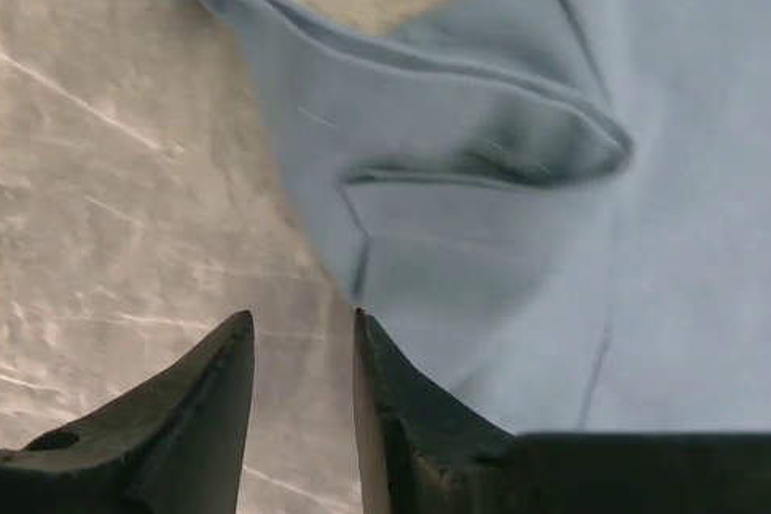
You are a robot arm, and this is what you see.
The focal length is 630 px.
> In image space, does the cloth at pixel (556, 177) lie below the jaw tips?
No
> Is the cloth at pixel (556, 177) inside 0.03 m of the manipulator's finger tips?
No
